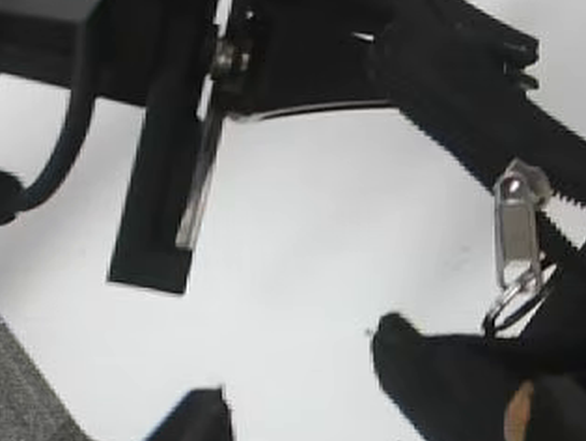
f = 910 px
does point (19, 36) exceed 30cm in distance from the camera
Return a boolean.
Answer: false
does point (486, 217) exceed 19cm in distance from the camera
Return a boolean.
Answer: true
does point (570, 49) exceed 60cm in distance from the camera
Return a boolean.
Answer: false
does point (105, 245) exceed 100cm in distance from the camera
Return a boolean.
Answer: false
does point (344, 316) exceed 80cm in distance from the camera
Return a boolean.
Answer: false
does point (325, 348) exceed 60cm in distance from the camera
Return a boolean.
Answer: false
